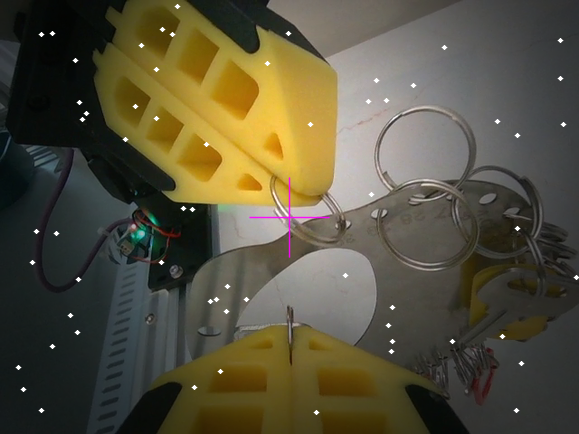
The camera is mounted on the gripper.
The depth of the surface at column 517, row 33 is 44.1 cm.
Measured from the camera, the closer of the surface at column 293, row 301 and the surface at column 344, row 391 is the surface at column 344, row 391.
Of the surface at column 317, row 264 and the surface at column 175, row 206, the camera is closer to the surface at column 317, row 264.
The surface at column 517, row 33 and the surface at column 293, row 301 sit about 43.6 cm from each other.
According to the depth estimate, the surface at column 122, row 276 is 39.9 cm from the camera.
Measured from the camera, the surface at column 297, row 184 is 8.5 cm away.
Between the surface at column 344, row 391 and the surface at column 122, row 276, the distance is 38.3 cm.
